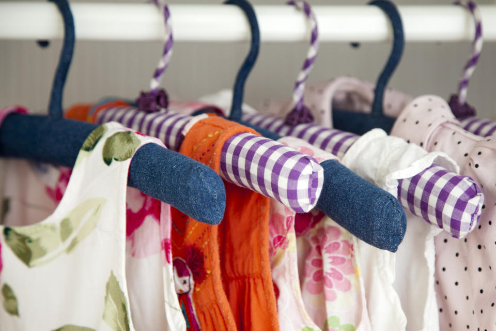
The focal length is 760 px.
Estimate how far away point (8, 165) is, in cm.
76.3
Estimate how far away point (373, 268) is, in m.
0.60
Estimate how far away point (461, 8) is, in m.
0.73
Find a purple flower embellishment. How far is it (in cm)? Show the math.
Pixel: (152, 101)
Edge pixels: (136, 103), (168, 98)
Size in pixels = √((168 − 136)² + (103 − 98)²) = 32 px
Physical size ≈ 3.0 cm
Distance from the camera = focal length × physical size / size in pixels = 760 × 3.0 / 32 = 71.2 cm
